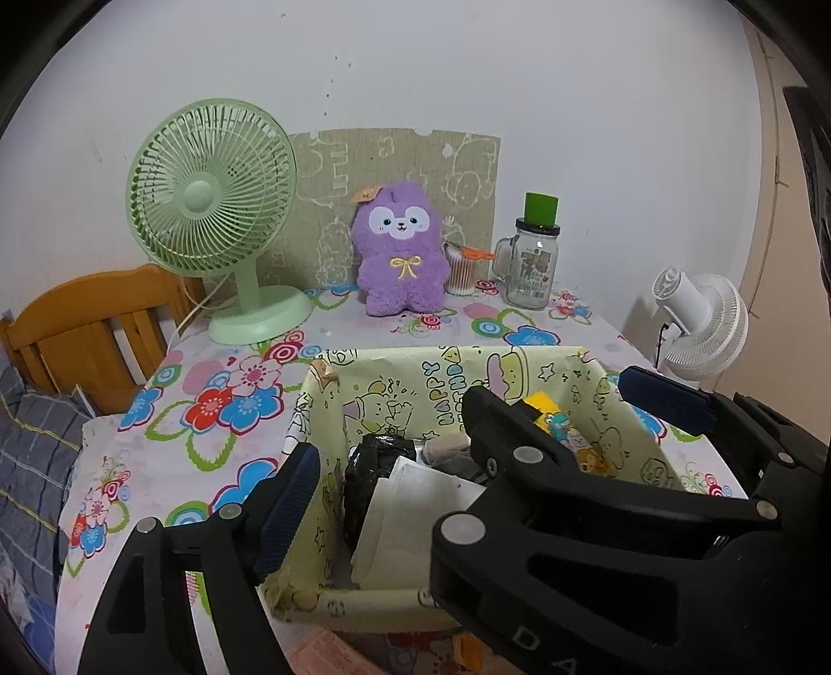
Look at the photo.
1. A shout from the camera bounces off each object. Which of the green fan or the purple plush sends its echo back quicker?
the green fan
2. A person stands opposite the camera, facing it. Is 'reach right from the purple plush' the right advice for getting the green fan?
yes
3. Measuring horizontal pixel position from the image's left edge, is the green fan nearer to that edge than the purple plush?
yes
4. To stretch a string straight from the camera to one object, which needs the longer string, the green fan or the purple plush?
the purple plush
